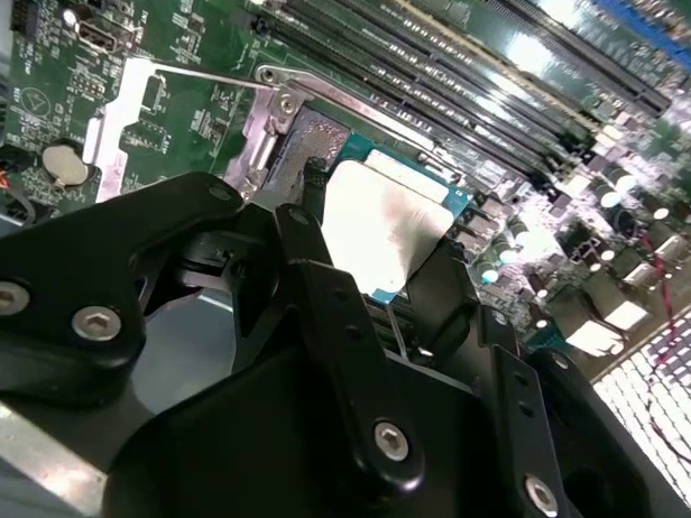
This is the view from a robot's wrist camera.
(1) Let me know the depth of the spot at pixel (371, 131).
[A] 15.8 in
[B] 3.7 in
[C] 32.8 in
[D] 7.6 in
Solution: [D]
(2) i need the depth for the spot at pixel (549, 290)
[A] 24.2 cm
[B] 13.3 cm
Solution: [A]
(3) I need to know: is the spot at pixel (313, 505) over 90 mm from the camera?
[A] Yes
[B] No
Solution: [B]
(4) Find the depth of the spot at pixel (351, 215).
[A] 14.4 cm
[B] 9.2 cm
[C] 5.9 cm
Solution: [A]
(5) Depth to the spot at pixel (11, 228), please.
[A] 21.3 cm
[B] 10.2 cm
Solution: [A]
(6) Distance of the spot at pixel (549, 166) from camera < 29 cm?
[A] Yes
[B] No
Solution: [A]
